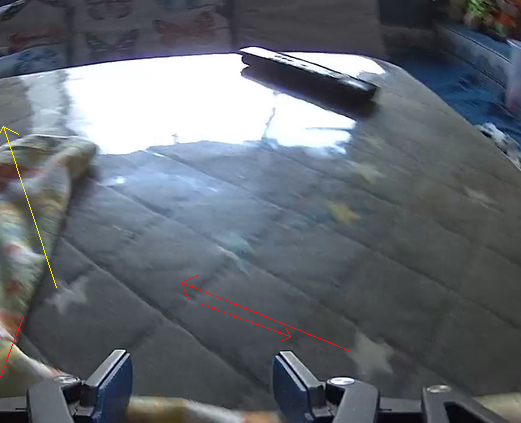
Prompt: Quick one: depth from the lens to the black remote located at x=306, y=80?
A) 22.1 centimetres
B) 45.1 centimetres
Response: B

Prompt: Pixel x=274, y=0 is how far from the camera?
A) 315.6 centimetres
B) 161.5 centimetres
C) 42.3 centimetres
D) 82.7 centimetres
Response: B

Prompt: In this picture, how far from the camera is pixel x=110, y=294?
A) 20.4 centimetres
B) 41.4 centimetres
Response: A

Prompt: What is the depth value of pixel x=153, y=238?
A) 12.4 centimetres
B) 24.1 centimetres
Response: B

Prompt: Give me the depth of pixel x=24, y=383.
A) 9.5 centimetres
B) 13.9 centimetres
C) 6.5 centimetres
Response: B

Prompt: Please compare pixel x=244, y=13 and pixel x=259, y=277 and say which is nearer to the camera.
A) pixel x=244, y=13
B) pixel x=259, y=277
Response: B

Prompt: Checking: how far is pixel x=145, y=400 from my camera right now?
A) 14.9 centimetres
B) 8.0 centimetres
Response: A

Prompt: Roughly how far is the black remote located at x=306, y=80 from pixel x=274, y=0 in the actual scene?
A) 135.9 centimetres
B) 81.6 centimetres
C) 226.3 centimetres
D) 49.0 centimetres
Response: A

